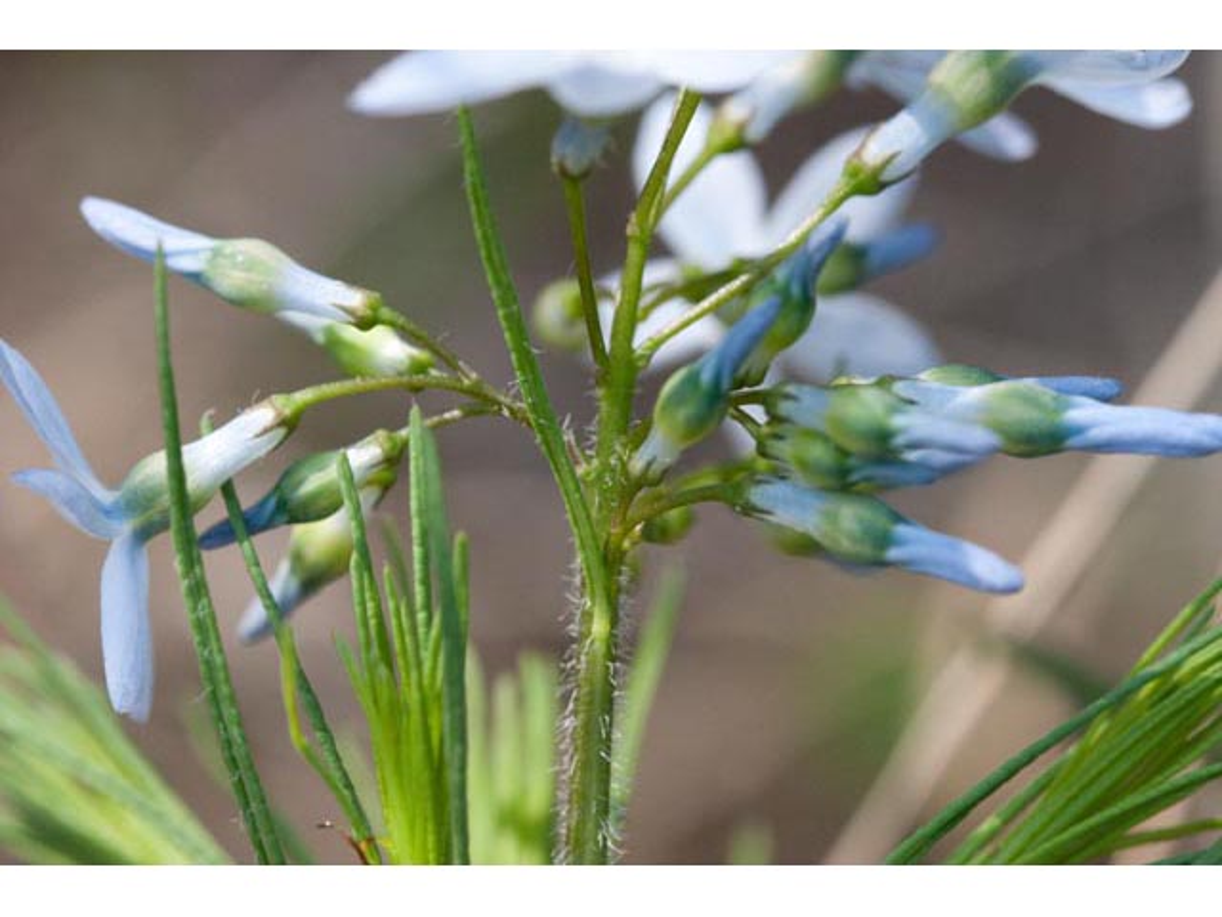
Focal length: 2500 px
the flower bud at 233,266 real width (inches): 0.1
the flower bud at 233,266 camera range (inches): 4.4
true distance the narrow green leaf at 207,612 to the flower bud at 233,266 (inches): 0.7
